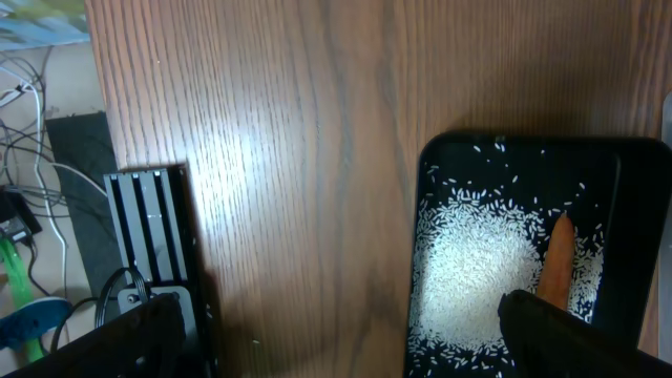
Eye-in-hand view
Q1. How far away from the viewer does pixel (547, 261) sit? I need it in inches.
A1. 11.6 inches

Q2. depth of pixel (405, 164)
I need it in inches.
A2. 11.8 inches

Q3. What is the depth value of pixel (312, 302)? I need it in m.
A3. 0.329 metres

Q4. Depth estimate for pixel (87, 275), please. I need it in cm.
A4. 104.2 centimetres

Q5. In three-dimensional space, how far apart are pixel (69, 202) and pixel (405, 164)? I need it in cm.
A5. 110.7 centimetres

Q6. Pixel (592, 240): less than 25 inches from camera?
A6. yes

